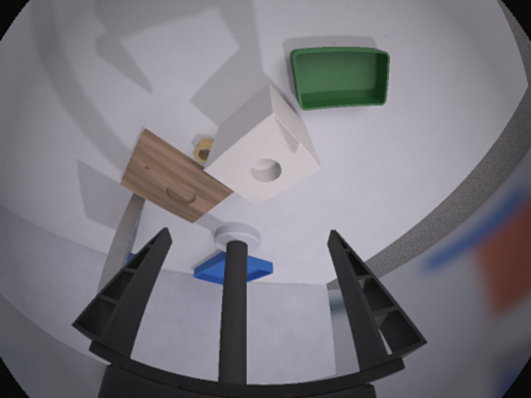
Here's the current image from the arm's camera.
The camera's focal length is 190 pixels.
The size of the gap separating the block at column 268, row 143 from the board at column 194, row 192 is 5.6 cm.
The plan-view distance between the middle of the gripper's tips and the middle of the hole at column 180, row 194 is 14.1 cm.
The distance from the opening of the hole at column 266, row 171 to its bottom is 1.0 cm.
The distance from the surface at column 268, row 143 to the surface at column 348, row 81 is 11.1 cm.
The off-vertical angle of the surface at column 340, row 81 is 90 deg.
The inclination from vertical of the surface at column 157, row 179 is 90 deg.
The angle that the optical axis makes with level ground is 40 deg.
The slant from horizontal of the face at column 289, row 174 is 0 deg.
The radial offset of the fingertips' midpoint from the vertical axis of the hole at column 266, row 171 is 1.4 cm.
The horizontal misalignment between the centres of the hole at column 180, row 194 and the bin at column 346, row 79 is 24.8 cm.
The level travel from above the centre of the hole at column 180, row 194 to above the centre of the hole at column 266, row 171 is 15.4 cm.
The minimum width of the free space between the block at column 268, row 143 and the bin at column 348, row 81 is 1.0 cm.
